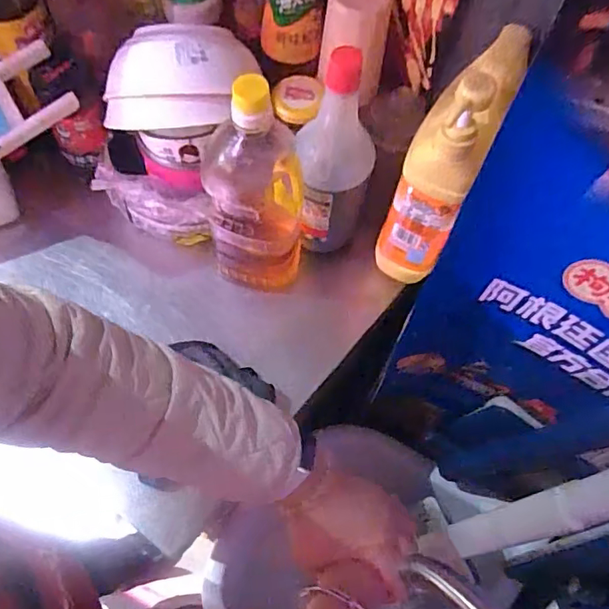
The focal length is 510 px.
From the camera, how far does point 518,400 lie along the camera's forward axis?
576 mm

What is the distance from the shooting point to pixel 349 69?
49.4 centimetres

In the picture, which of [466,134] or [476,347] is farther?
[476,347]

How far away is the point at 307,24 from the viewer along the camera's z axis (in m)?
0.585

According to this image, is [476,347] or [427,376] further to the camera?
[427,376]

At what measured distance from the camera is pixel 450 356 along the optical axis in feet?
1.858

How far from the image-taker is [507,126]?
14.60 inches

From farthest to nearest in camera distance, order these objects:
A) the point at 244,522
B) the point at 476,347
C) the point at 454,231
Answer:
the point at 244,522 → the point at 476,347 → the point at 454,231

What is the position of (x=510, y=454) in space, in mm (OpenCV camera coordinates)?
(263, 199, 649)

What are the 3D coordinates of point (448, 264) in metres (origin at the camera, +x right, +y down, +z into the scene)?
(0.124, -0.027, 0.477)

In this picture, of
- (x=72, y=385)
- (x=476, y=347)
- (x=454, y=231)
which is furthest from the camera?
(x=476, y=347)

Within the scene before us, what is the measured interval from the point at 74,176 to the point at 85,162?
6.4 centimetres

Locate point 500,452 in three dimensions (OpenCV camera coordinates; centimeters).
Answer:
(25.3, 19.8, 65.7)

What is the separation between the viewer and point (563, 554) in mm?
523

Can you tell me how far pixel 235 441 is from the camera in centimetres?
35.4

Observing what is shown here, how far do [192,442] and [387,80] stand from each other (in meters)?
0.464

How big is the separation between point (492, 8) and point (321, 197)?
21.3cm

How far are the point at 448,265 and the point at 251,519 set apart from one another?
1.848 feet

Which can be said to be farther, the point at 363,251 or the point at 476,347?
the point at 363,251

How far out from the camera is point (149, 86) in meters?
0.538

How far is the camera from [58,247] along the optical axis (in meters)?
0.639

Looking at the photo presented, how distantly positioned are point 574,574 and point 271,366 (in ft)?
1.315

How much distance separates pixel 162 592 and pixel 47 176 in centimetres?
93.4
